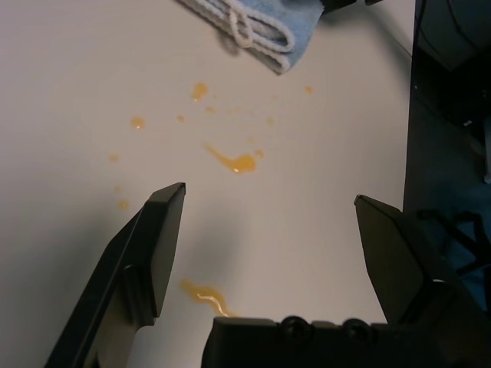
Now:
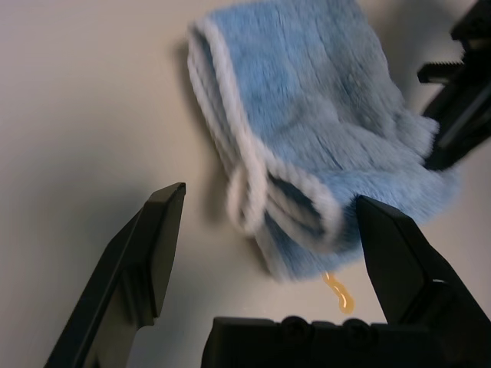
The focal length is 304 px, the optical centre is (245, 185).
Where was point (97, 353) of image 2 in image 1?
on the gripper
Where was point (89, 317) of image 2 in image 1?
on the gripper
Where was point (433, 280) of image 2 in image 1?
on the gripper
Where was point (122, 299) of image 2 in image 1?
on the gripper
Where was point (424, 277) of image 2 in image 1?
on the gripper
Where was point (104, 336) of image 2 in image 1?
on the gripper
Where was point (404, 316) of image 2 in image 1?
on the gripper
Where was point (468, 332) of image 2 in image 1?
on the gripper
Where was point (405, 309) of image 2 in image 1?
on the gripper
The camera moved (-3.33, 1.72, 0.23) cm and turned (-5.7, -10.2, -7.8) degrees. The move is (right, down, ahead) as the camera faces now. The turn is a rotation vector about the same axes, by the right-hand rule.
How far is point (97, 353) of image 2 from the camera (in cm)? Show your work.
In image 1: it moves with the camera, so can't triangulate
Depth ~ 6.2 cm
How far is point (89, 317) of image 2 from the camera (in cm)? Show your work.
In image 1: it moves with the camera, so can't triangulate
Depth ~ 6.3 cm
